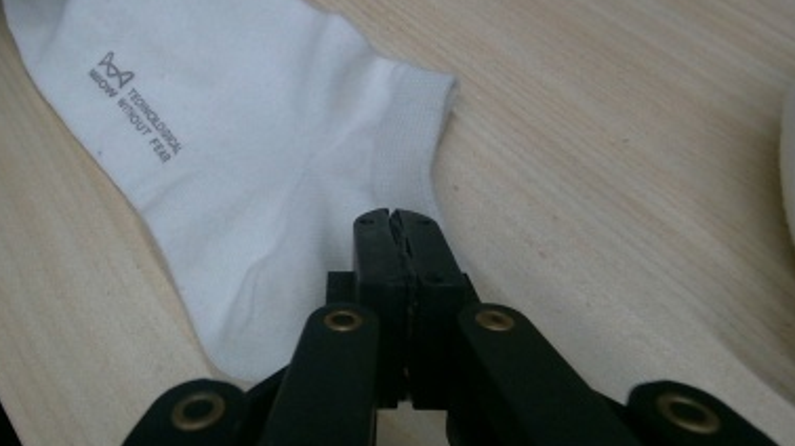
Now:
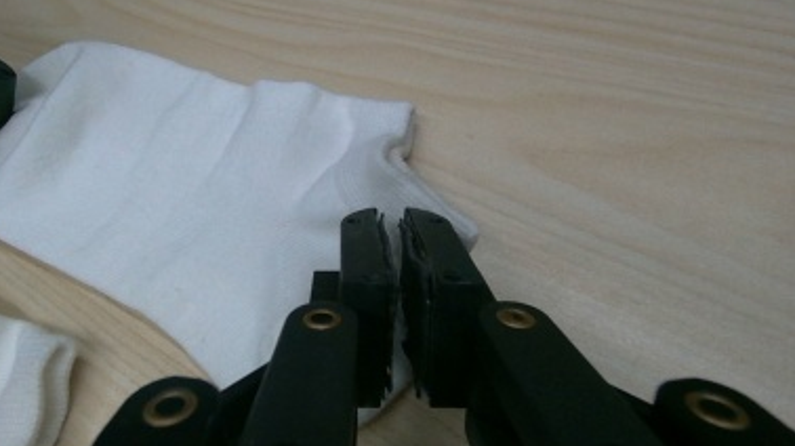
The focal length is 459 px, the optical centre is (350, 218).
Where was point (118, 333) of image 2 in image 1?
[481, 99]
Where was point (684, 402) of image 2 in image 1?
on the gripper
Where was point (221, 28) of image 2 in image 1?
out of view
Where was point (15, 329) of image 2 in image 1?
[387, 65]
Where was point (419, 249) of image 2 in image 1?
on the gripper
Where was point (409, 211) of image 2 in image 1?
on the gripper
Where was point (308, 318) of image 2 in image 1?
on the gripper
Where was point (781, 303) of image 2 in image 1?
out of view
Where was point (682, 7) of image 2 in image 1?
out of view
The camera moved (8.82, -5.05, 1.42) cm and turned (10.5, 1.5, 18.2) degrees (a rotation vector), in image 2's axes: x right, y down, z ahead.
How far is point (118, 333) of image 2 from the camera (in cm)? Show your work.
Same point in image 1: (481, 99)
Lens distortion: small
With the camera's turn undone = (481, 99) rotated by (-10.5, -1.5, -18.2) degrees = (435, 153)
Shift in x = 435 - 118 = 317 px
Pixels from centre = 435 - 350 = 85 px
Depth = (focal length · move right - pixels from centre · move ahead) / shift = (459 · 8.82 - 85 · 1.42) / 317 = (4048.38 - 120.7) / 317 = 3927.68 / 317 = 12.4 cm
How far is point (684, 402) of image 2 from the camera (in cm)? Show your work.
Same point in image 1: it moves with the camera, so can't triangulate
Depth by eye ≈ 5.6 cm
